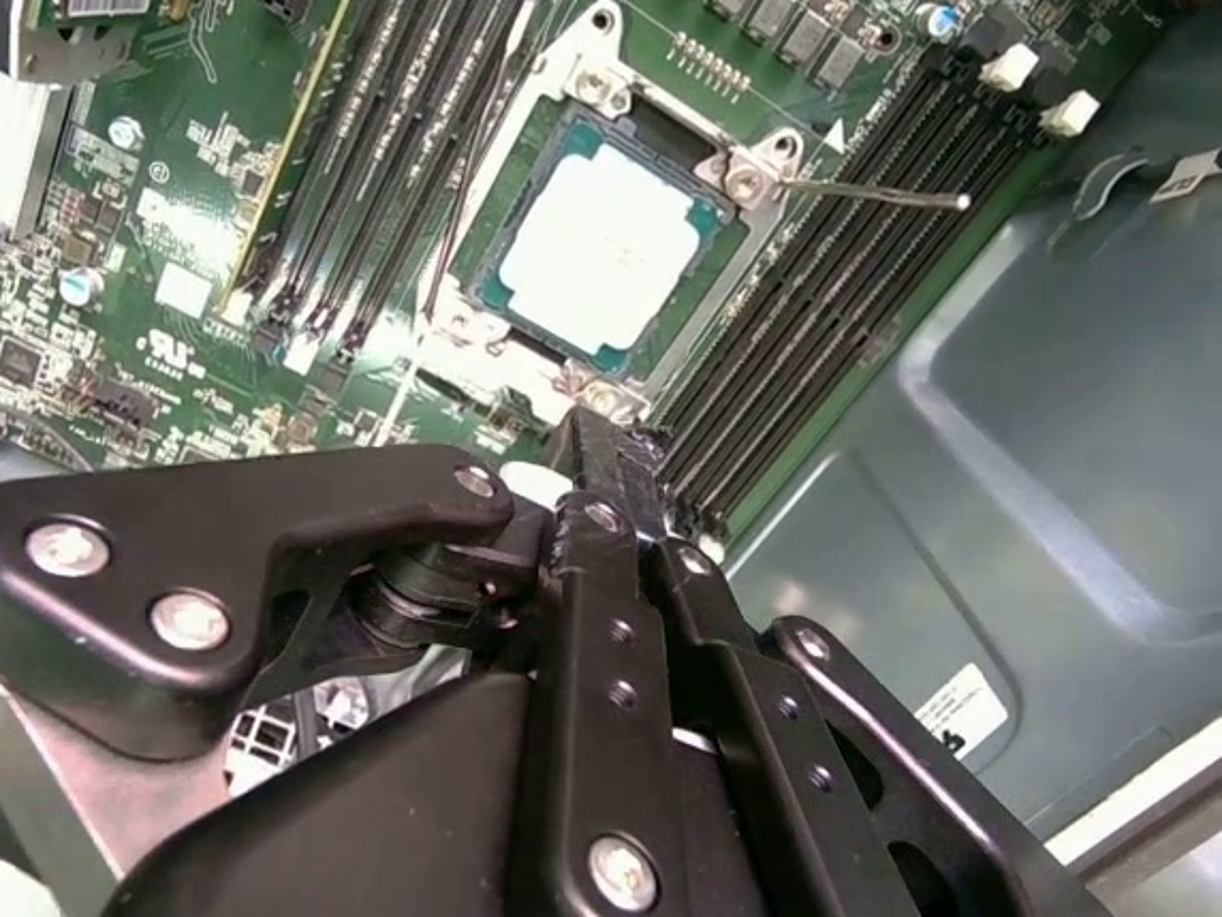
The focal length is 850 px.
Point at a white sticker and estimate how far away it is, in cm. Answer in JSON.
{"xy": [962, 715], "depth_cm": 17.1}
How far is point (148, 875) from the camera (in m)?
0.054
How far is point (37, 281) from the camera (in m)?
0.236
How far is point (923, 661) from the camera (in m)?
0.186
